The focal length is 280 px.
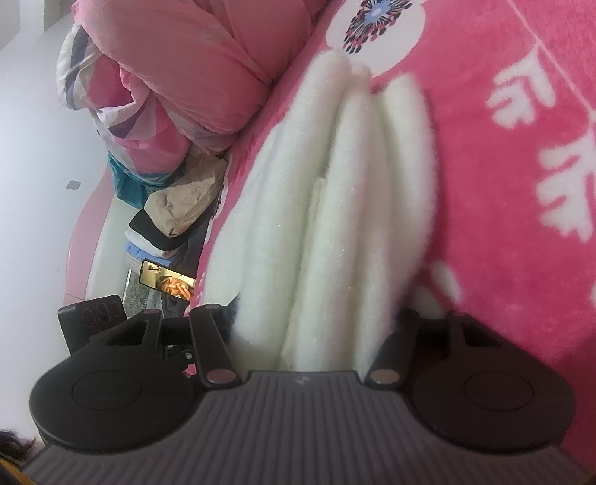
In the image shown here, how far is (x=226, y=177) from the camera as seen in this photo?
0.68 meters

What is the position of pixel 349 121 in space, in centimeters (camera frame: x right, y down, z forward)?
(1.9, -4.4, 10.4)

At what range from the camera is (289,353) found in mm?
80

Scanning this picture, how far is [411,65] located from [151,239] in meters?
0.71

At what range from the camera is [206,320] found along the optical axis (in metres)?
0.08

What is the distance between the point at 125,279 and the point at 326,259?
4.363ft

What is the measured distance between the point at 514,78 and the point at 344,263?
0.12m

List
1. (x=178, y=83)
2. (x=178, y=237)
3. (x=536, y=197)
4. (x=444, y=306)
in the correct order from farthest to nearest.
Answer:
(x=178, y=237) > (x=178, y=83) > (x=444, y=306) > (x=536, y=197)

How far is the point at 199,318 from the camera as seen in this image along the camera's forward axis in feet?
0.28

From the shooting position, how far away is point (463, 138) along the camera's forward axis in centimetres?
10.8

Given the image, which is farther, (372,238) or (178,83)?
(178,83)

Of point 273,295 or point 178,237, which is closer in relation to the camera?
point 273,295

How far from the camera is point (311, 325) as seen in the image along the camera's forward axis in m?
0.08

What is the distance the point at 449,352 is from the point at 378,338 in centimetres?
2.2

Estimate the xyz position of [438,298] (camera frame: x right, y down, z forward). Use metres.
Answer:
(0.056, 0.027, 0.103)

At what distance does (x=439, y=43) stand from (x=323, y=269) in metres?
0.17

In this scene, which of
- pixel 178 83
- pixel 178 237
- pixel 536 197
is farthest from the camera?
pixel 178 237

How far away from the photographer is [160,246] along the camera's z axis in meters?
0.64

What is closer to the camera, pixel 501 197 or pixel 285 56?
pixel 501 197

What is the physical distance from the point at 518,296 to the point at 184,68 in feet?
1.63

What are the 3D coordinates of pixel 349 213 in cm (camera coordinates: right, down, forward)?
(1.4, -0.6, 8.6)

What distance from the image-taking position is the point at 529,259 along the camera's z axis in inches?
2.79

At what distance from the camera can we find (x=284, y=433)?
41 millimetres
